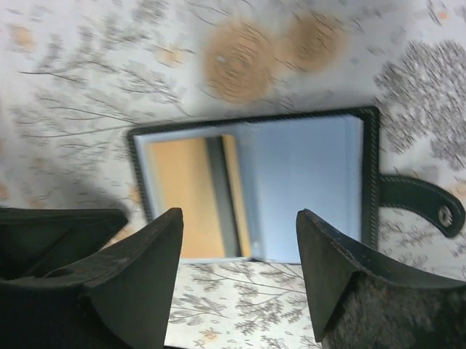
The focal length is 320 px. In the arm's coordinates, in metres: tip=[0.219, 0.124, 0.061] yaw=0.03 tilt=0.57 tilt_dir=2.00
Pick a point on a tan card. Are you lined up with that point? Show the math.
Tan card: at (184, 189)
Where the gripper would land: (261, 178)
Gap right in the image ≈ -0.049 m
Gap up in the image ≈ -0.010 m
Image right, in the arm's axes = (cos(yaw), sin(yaw)) = (cos(0.03), sin(0.03)) = (1.000, 0.030)
Image up, in the arm's axes = (-sin(yaw), cos(yaw)) = (-0.030, 1.000)
Move = gap right × image right + gap up × image up = -0.049 × (1.000, 0.030) + (-0.010) × (-0.030, 1.000) = (-0.049, -0.011) m
Goal = tip + move = (0.219, 0.124) + (-0.049, -0.011) = (0.170, 0.113) m
Length of the move = √((-0.049)² + (-0.011)²) = 0.050 m
Lined up (within 0.02 m)? 0.050 ≥ 0.02, so no
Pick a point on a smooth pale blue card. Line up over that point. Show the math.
Smooth pale blue card: at (301, 174)
Where the gripper would land: (261, 178)
Gap right in the image ≈ 0.024 m
Gap up in the image ≈ 0.004 m
Image right, in the arm's axes = (cos(yaw), sin(yaw)) = (cos(0.03), sin(0.03)) = (1.000, 0.030)
Image up, in the arm's axes = (-sin(yaw), cos(yaw)) = (-0.030, 1.000)
Move = gap right × image right + gap up × image up = 0.024 × (1.000, 0.030) + 0.004 × (-0.030, 1.000) = (0.024, 0.005) m
Goal = tip + move = (0.219, 0.124) + (0.024, 0.005) = (0.243, 0.129) m
Length of the move = √(0.024² + 0.005²) = 0.025 m
Lined up before moving (within 0.02 m)? 0.025 ≥ 0.02, so no
